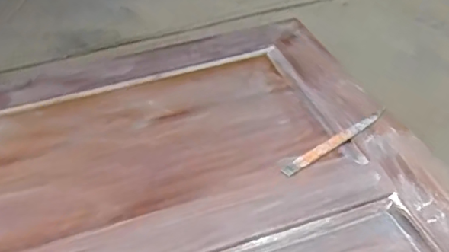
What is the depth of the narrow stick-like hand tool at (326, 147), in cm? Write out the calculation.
Opposite edges: (281, 172), (383, 111)
Actual size across the line of sight ≈ 15.6 cm
Apparent size = sqrt((383 - 281)^2 + (172 - 111)^2) = 119 px
Focal length ≈ 530 px
Depth = focal length * actual size / apparent size = 530 * 15.6 / 119 = 69.5 cm
